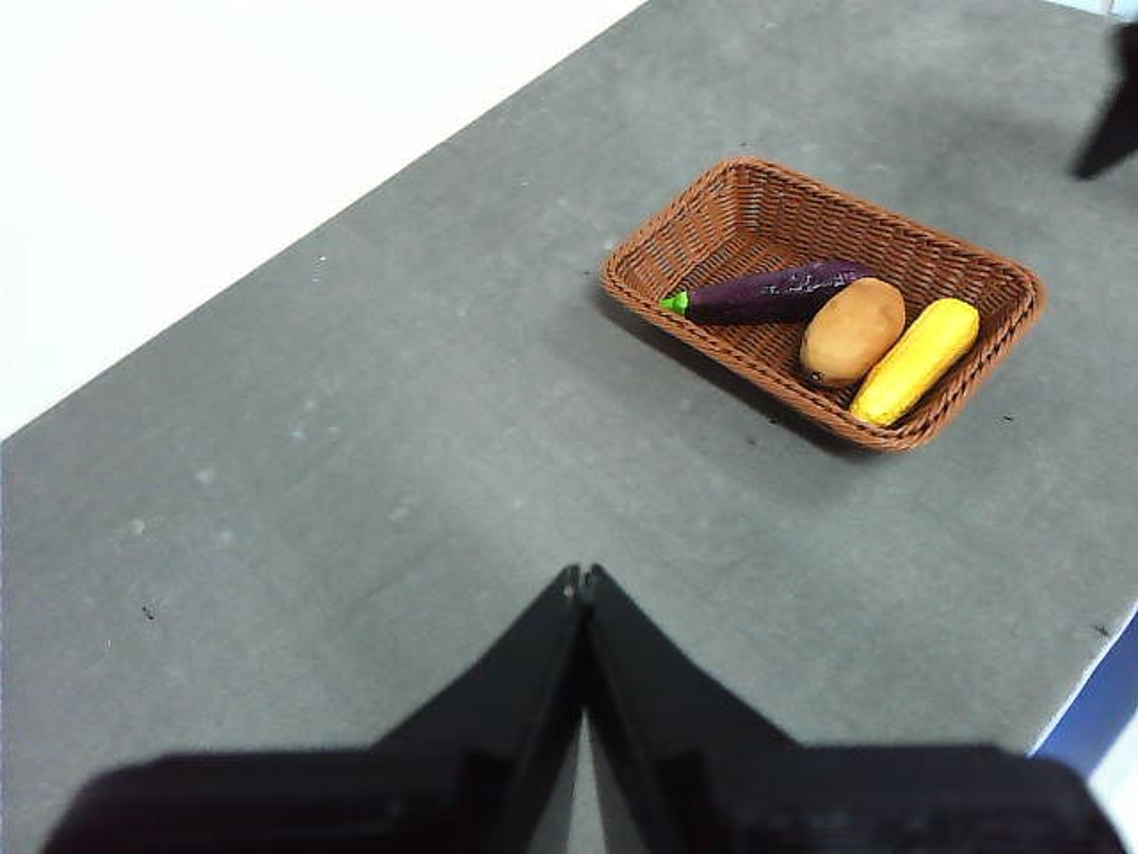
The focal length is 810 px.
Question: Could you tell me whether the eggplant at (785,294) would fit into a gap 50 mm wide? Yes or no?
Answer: Yes.

